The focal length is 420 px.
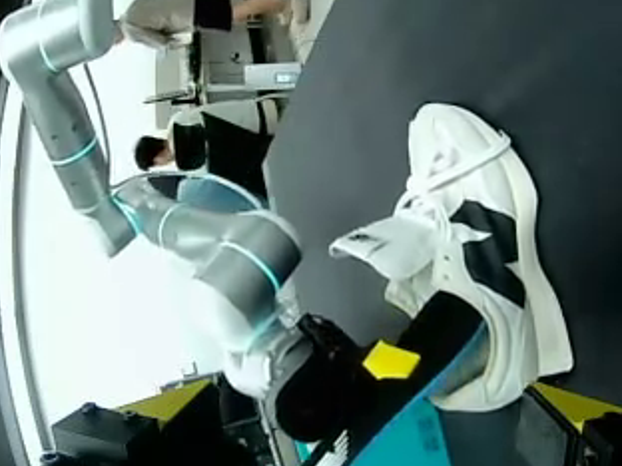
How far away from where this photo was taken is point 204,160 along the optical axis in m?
1.98

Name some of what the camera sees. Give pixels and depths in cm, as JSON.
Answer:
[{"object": "shoe", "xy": [479, 267], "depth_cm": 30.9}]

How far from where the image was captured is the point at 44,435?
2605 mm

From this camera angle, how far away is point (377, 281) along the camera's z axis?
2.124 ft

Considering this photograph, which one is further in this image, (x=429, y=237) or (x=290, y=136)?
(x=290, y=136)

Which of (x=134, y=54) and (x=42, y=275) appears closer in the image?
(x=42, y=275)

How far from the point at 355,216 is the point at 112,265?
297.4 centimetres

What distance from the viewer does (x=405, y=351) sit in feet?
0.99

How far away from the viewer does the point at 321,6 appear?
2.70 m

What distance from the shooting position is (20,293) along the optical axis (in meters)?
2.85

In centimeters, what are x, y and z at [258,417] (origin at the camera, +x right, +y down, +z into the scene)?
(-39.2, 125.9, 269.6)

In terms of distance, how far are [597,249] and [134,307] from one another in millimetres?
3301

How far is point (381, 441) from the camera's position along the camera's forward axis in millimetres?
490

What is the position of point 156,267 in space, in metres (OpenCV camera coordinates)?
(-1.243, 0.275, 3.214)

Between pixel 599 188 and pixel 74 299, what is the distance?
11.462ft

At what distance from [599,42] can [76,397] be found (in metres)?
3.58

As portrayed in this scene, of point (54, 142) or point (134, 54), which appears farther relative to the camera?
point (134, 54)

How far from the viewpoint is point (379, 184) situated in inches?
23.26
